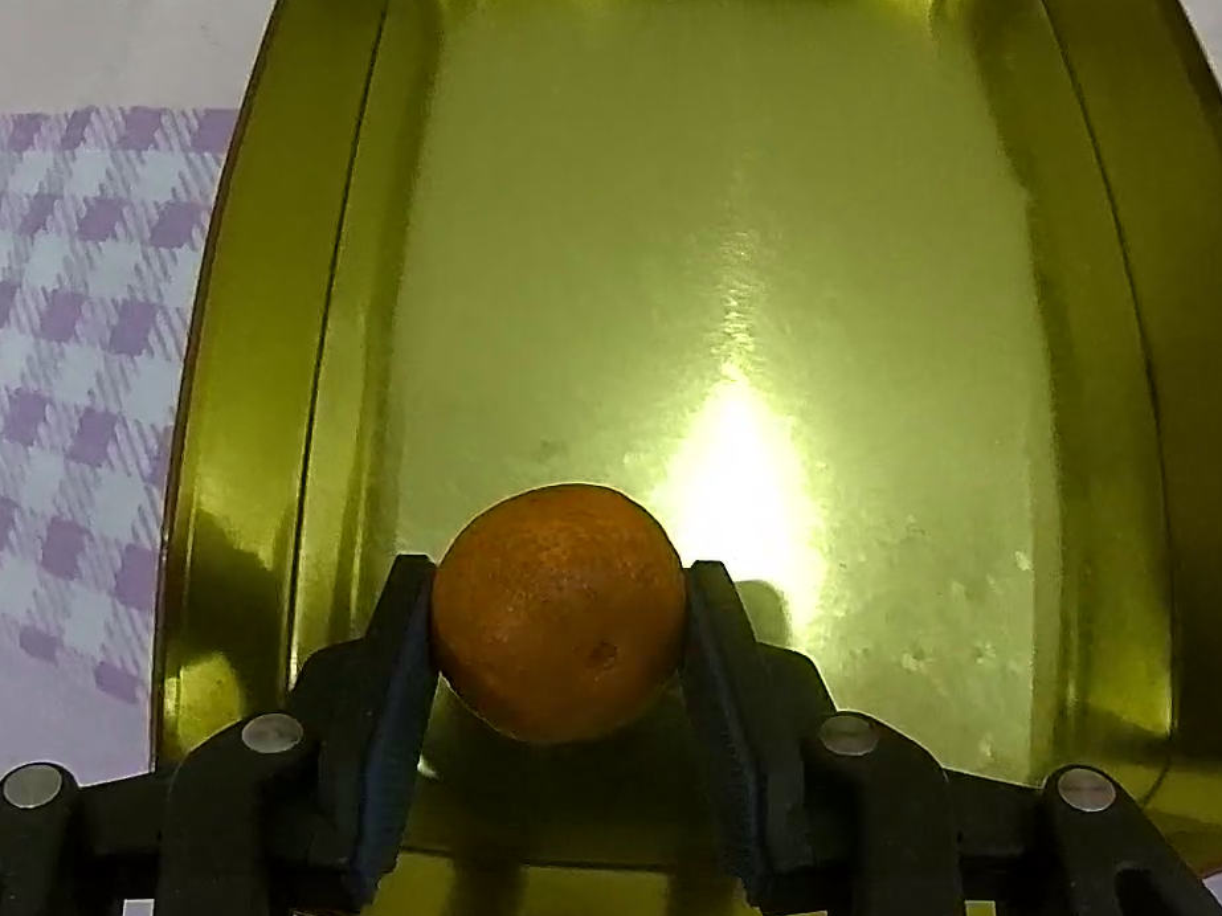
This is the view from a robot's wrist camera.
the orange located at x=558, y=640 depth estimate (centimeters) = 10.0
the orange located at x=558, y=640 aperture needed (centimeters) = 3.4
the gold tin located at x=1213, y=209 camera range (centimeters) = 11.1
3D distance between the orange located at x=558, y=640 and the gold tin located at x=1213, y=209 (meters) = 0.136
